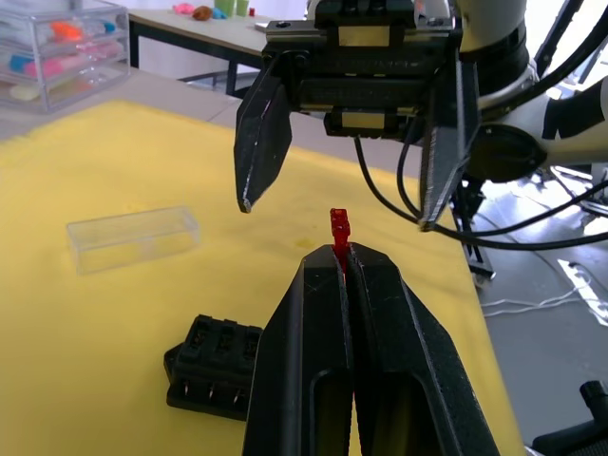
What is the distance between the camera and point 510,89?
0.252m

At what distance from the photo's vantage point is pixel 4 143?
40.6cm

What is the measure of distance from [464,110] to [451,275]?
0.271m

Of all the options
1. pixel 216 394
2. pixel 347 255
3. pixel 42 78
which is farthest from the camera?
pixel 42 78

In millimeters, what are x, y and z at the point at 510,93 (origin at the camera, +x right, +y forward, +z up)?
(140, 253, 89)

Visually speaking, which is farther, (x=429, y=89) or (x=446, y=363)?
(x=429, y=89)

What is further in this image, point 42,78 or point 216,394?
point 42,78

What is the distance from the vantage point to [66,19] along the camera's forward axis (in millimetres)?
499

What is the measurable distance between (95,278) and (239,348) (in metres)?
0.132

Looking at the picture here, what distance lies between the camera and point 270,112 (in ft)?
0.453

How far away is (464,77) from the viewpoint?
0.129m

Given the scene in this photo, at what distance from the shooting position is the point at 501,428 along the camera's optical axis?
23.7 cm

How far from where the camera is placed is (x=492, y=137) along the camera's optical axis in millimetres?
283

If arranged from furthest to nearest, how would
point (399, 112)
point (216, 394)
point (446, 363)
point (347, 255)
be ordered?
point (216, 394), point (399, 112), point (347, 255), point (446, 363)

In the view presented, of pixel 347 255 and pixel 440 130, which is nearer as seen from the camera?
pixel 347 255

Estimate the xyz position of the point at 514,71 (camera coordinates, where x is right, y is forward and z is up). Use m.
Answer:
(0.137, 0.243, 0.100)

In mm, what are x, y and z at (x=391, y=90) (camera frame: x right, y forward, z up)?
(34, 150, 53)

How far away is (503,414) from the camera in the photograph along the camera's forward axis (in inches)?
9.72

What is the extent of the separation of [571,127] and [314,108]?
21.7 cm

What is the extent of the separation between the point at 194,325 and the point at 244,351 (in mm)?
34

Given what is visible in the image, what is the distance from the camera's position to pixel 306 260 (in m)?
0.082

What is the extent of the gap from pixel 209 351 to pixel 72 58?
52.9 centimetres

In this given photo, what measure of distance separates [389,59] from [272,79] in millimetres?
46
